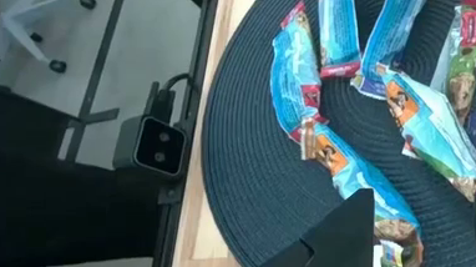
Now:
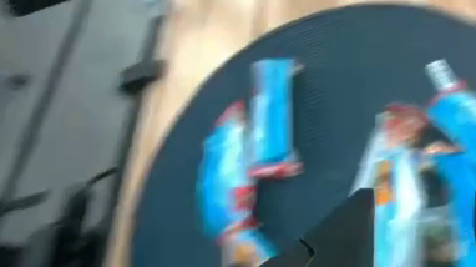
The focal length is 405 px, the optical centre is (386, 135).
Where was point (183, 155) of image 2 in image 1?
[253, 58]
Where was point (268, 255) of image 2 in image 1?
[342, 147]
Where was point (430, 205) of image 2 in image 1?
out of view
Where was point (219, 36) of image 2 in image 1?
out of view
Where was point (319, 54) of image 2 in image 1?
out of view
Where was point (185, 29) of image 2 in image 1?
out of view
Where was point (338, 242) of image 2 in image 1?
on the gripper
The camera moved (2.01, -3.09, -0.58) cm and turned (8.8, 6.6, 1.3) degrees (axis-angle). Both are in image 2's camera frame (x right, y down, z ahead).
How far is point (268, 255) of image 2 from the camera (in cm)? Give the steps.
In image 1: (342, 147)
Lens distortion: small
Without the rotation = (342, 147) rotated by (-8.8, -6.6, -1.3) degrees = (294, 213)
Shift in y = 213 - 255 = -42 px
Pixels from centre = 213 - 135 = 78 px
Depth = (focal length * move down - pixels from centre * move ahead) / shift = (405 * (-3.09) - 78 * (-0.58)) / (-42) = (-1251.45 - (-45.24)) / (-42) = -1206.21 / (-42) = 28.7 cm
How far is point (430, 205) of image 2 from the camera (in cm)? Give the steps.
In image 1: out of view, so can't triangulate
Depth by eye ~ 29.6 cm
